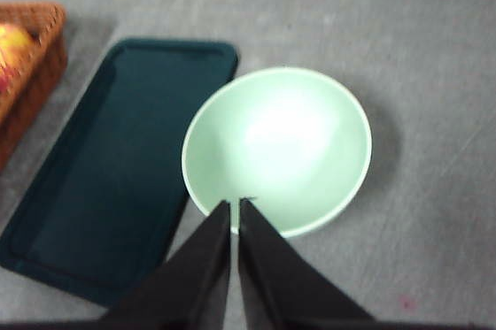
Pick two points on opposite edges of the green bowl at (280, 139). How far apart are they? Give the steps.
True size ~ 13.5 cm
Edge pixels: (184, 143), (370, 159)
Size in the image = sqrt((370 - 184)**2 + (159 - 143)**2) = 187 px
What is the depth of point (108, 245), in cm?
33.6
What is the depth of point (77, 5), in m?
0.549
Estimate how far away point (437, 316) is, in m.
0.251
